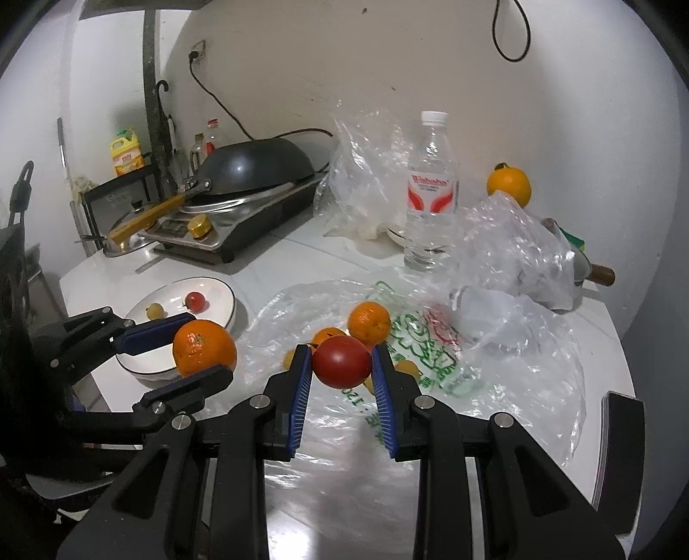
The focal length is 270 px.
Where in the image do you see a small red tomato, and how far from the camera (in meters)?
(196, 300), 0.311 meters

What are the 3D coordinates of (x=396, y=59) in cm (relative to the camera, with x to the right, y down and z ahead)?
(13.0, -51.7, 44.4)

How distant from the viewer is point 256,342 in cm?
24.7

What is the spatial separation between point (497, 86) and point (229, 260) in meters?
0.659

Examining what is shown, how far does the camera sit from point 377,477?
156 mm

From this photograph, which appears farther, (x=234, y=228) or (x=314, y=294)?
(x=234, y=228)

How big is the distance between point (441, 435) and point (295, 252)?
16.56 inches

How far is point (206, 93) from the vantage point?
27.72 inches

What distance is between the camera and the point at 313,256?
440 mm

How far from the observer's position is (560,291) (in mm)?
186

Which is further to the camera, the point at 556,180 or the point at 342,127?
the point at 556,180

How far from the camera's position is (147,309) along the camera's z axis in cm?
29.6

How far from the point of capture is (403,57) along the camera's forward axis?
17.10 inches

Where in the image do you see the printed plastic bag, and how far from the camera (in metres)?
(430, 345), 0.254 metres

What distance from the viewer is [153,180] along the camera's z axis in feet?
3.156

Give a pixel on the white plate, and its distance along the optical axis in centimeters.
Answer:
(224,293), 32.3 centimeters

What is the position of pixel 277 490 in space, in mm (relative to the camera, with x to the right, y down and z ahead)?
(-47, 155, 149)

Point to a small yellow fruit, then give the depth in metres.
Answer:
(155, 310), 0.296 metres

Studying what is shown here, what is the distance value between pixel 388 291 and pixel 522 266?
0.146 meters

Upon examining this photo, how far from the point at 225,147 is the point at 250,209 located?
0.734 ft

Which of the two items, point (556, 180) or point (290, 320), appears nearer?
point (290, 320)

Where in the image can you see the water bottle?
[432,190]
